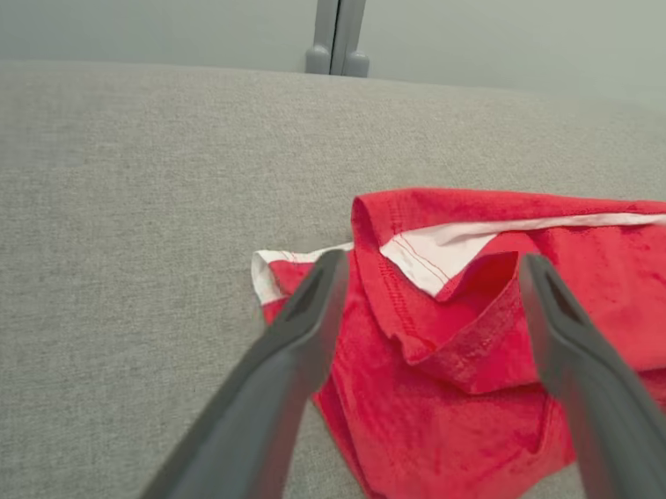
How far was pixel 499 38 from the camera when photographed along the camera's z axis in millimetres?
756

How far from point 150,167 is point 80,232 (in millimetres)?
57

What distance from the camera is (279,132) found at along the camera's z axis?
31.5cm

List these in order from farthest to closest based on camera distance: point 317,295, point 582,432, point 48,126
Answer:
1. point 48,126
2. point 317,295
3. point 582,432

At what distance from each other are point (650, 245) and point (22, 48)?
0.794 m

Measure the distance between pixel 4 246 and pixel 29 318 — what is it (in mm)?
44

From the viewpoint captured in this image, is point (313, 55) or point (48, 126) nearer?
point (48, 126)

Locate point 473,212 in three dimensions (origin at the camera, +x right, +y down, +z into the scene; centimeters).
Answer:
(8.1, -2.2, 23.8)

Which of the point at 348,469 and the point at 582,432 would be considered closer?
the point at 582,432

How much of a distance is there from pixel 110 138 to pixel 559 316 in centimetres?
28.6

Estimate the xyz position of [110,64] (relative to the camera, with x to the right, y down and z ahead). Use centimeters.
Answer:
(-16.7, -14.1, 35.6)

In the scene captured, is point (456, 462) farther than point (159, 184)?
No

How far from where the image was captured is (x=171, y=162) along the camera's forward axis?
0.278 metres

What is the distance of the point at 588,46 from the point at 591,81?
9.3 cm

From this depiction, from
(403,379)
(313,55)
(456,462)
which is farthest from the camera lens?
(313,55)

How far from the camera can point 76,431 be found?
17.7 cm

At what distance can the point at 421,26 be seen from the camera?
28.38 inches

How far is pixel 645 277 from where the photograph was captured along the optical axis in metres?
0.234

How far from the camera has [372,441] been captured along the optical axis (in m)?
0.176

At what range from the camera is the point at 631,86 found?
0.876 m

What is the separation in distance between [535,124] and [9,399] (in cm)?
43.1

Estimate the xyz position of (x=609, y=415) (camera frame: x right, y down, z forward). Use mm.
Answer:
(42, 26, 59)

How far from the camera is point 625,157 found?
0.380 m
